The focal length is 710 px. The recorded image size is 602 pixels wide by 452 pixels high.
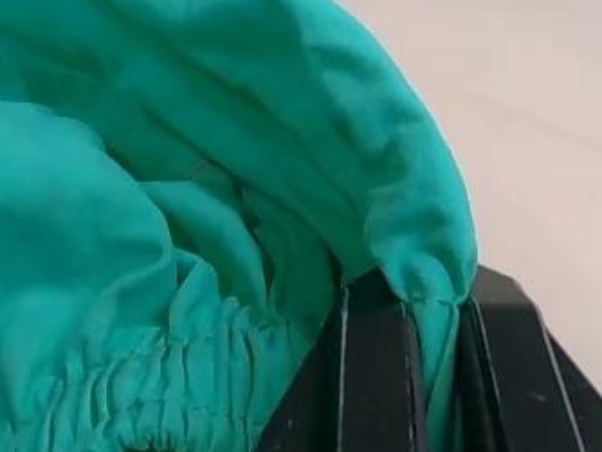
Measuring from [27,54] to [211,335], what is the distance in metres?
0.073

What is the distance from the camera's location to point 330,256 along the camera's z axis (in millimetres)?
105

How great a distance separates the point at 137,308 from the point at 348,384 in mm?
50

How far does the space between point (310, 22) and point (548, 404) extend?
0.054m

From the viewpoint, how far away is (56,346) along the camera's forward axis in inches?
3.94

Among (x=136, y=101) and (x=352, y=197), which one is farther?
(x=136, y=101)

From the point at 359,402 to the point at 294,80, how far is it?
4.7 centimetres

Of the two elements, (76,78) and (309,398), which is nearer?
(309,398)

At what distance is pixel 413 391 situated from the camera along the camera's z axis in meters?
0.064

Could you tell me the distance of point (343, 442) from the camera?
60 millimetres

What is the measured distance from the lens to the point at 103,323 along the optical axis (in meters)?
0.102

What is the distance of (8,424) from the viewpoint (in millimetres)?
92

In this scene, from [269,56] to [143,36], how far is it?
26 mm

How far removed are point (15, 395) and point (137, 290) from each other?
0.071 ft

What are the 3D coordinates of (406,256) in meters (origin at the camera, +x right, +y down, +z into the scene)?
(0.012, 0.003, 0.077)

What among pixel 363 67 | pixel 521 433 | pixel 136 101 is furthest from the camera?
pixel 136 101

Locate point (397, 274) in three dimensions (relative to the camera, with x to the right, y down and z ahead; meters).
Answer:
(0.010, 0.005, 0.076)

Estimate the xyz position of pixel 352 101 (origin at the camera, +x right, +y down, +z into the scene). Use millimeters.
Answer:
(6, -15, 85)

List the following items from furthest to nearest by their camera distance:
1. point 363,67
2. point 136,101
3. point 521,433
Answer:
point 136,101, point 363,67, point 521,433

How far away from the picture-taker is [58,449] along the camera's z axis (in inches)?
3.17

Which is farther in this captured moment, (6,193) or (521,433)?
(6,193)

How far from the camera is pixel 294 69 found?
9.3 cm

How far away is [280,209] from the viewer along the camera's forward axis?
0.113 metres
